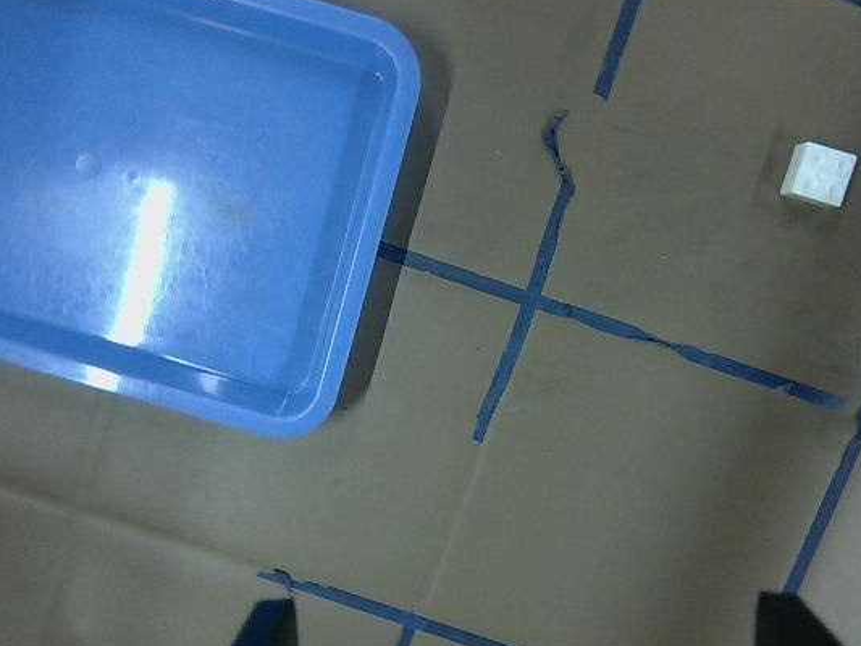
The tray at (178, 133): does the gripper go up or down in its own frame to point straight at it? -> Up.
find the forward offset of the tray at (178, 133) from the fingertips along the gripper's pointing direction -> Around 0.339 m.
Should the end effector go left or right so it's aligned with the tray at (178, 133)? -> Left.
